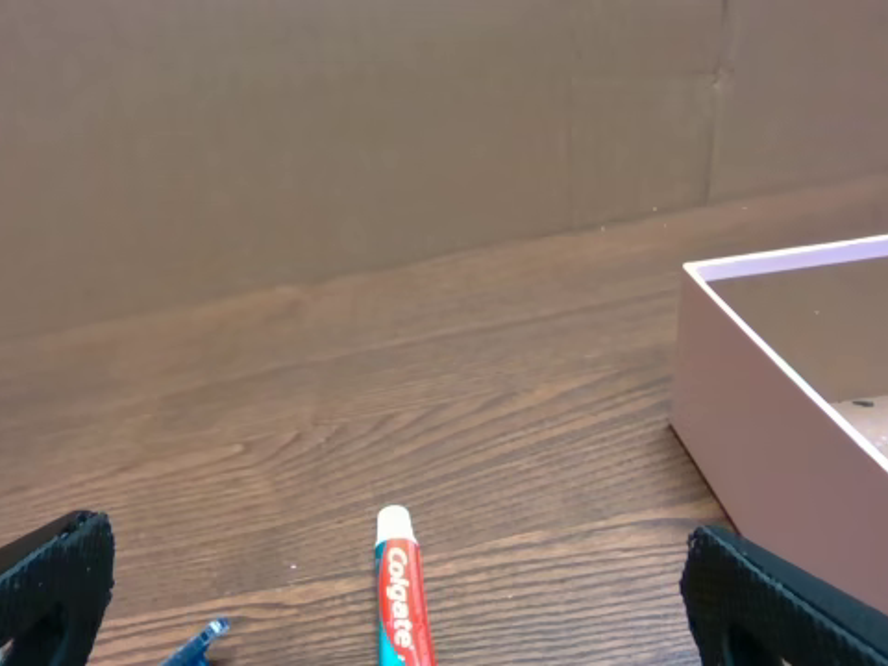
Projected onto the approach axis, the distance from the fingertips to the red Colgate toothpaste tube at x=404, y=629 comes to 10cm.
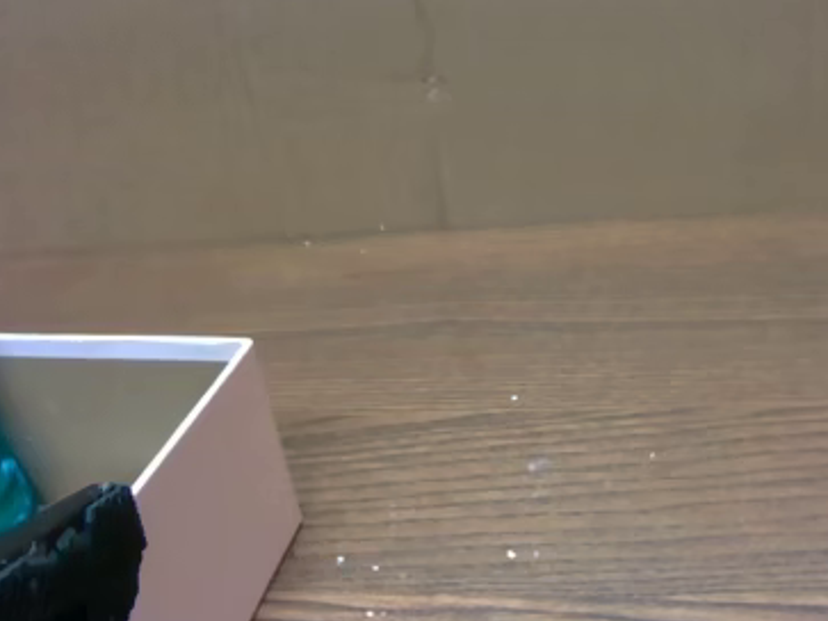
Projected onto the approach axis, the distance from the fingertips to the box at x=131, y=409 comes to 20cm.
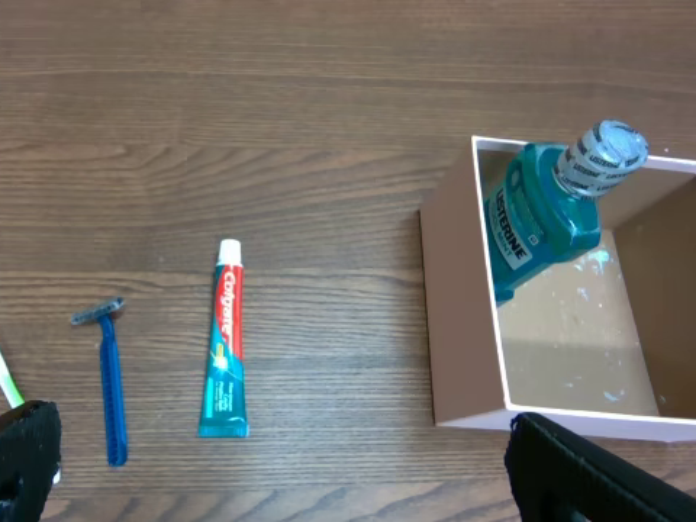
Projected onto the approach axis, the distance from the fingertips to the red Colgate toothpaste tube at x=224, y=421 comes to 17cm.
